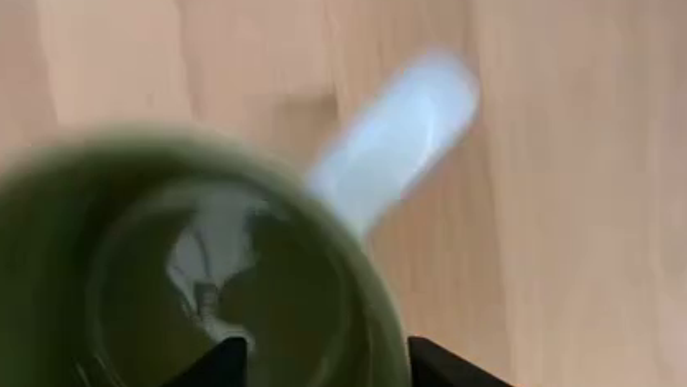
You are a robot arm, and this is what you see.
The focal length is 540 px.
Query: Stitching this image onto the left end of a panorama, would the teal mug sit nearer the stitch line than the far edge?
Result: no
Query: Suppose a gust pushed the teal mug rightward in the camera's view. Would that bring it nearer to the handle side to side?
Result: yes
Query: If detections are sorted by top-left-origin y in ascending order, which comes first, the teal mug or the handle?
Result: the handle
